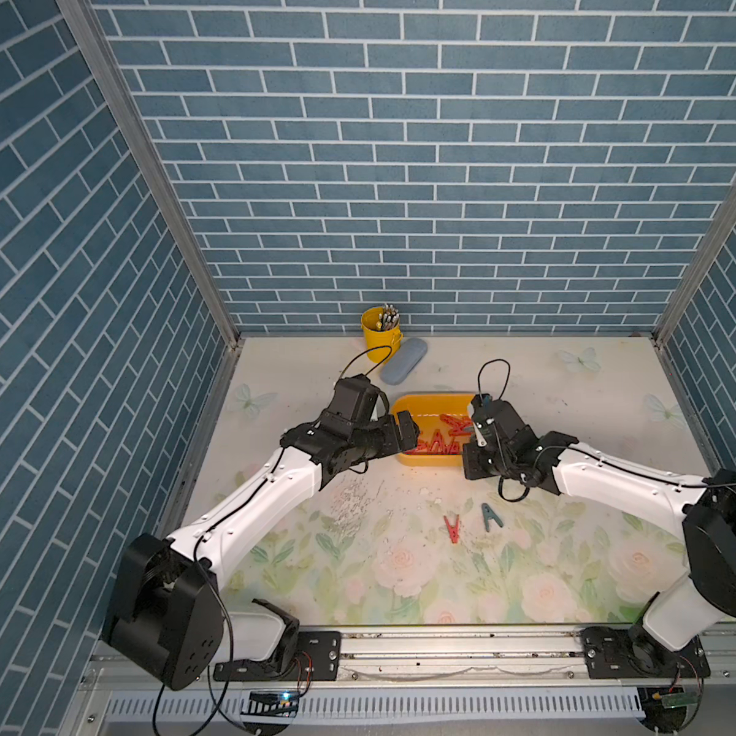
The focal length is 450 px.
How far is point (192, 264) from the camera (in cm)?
106.7
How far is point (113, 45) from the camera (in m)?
0.754
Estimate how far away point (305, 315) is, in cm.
121.2
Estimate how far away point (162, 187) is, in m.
0.918
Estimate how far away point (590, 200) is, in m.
0.970
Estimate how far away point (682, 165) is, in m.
0.913
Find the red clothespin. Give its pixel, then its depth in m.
(453, 530), 0.885 m
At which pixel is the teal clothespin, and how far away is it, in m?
(485, 510), 0.909 m
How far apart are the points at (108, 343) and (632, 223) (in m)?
1.080
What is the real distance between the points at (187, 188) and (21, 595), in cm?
76.6
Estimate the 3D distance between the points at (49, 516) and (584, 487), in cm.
76.7
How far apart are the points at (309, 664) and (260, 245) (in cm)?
86.0
